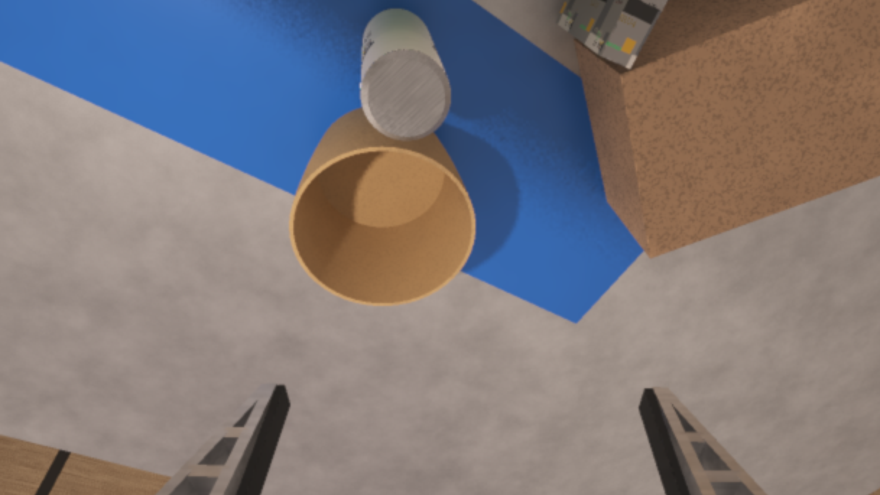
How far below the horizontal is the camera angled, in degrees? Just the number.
57
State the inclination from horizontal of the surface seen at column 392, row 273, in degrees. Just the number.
86
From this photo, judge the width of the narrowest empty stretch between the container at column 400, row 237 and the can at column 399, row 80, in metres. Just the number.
0.012
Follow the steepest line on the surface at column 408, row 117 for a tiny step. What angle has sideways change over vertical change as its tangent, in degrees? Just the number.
90
